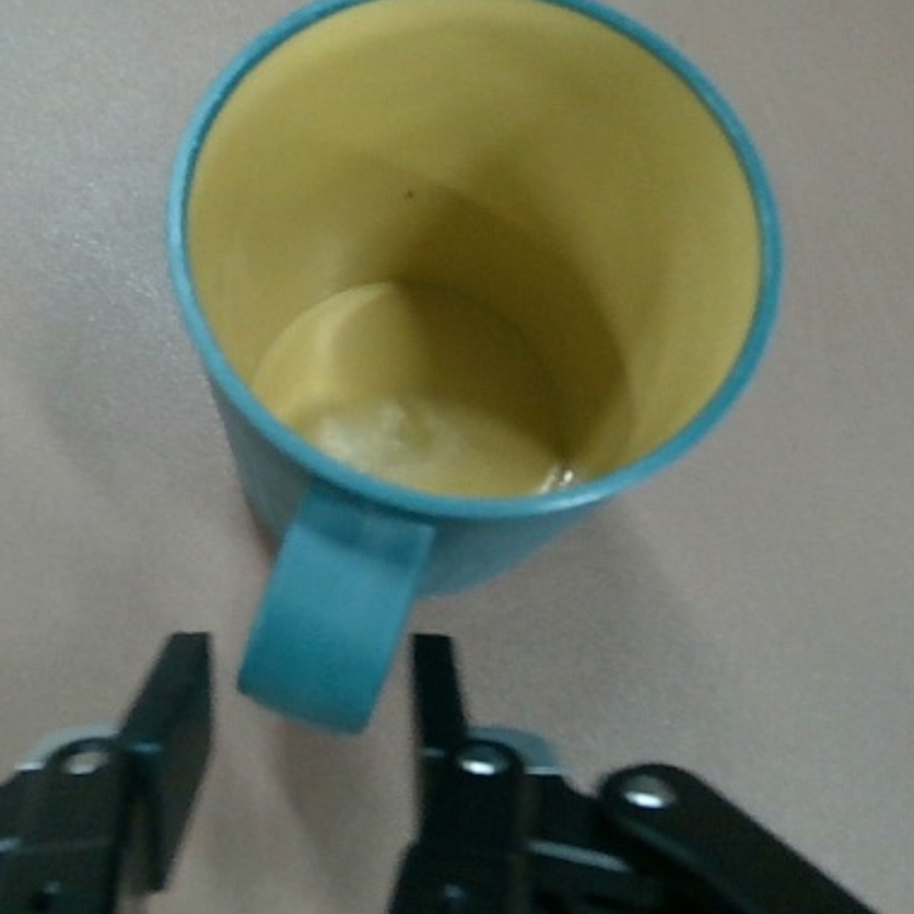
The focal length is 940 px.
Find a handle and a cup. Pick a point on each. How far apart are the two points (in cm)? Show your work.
Handle: pixel (350, 563), depth ≈ 11.5 cm
Cup: pixel (473, 225), depth ≈ 19.6 cm
Difference in the image plane ≈ 5.9 cm
Depth difference = 19.6 − 11.5 = 8.1 cm
Distance = √(difference in the image plane² + depth difference²) = √(5.9² + 8.1²) = 10.0 cm
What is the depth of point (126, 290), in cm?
22.2
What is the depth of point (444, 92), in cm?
15.8
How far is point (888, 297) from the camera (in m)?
0.23
